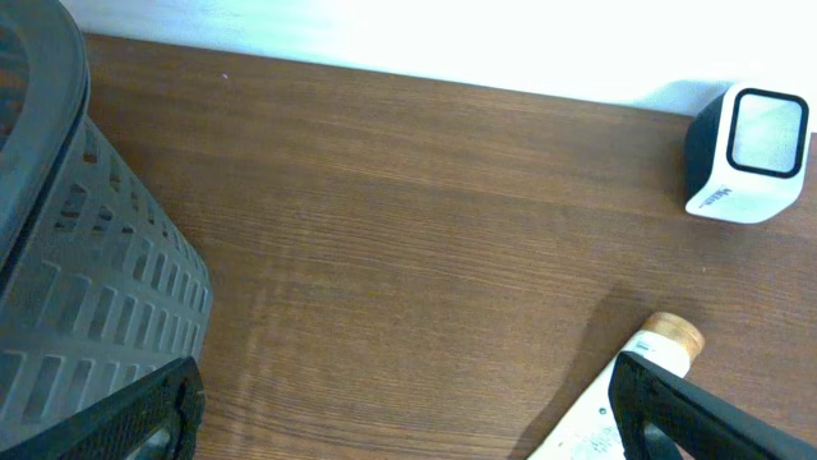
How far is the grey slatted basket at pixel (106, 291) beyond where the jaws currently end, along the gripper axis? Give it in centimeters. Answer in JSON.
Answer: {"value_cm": 11.4}
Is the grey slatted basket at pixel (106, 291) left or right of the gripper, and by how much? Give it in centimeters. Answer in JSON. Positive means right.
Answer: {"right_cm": -16.3}
